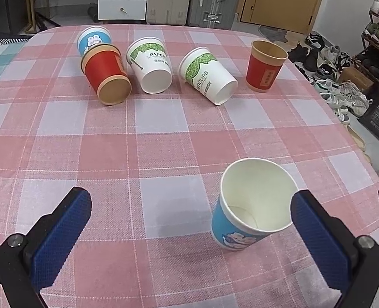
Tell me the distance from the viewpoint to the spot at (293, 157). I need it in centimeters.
34.2cm
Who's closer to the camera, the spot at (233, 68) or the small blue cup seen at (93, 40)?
the small blue cup seen at (93, 40)
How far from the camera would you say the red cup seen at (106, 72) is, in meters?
0.322m
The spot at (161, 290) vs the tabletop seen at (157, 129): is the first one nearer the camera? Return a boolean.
true
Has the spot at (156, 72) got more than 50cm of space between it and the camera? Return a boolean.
false
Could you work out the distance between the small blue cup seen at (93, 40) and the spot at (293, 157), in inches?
15.5in
